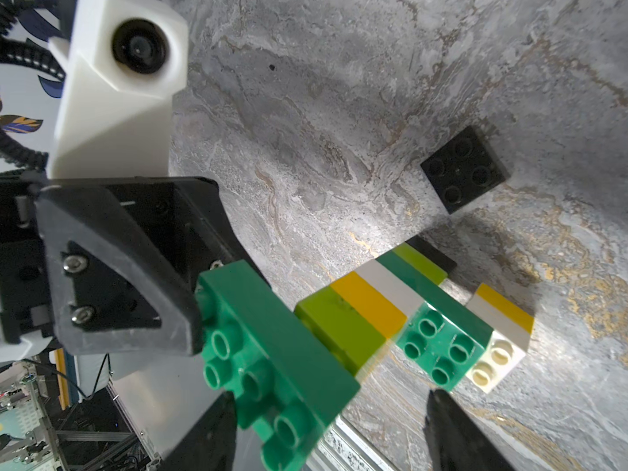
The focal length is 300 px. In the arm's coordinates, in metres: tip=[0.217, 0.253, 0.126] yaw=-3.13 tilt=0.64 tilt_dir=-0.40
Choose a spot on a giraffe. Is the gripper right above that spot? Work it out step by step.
Giraffe: pixel (367, 301)
Spot straight below the gripper: (338, 407)
Offset right in the picture ≈ -0.010 m (as if seen from straight overhead; perspective puts the point's pixel right of the landing spot)
Offset up in the picture ≈ 0.019 m
Picture right, in the arm's axes = (cos(yaw), sin(yaw)) = (cos(-3.13), sin(-3.13)) = (-1.000, -0.012)
Picture up, in the arm's axes = (-sin(yaw), cos(yaw)) = (0.012, -1.000)
Move = offset right × picture right + offset up × picture up = -0.010 × (-1.000, -0.012) + 0.019 × (0.012, -1.000) = (0.010, -0.019) m
New position = tip + move = (0.217, 0.253) + (0.010, -0.019) = (0.227, 0.234) m
Distance to move = √(0.010² + (-0.019)²) = 0.021 m
Lined up (within 0.02 m)? 0.021 ≥ 0.02, so no
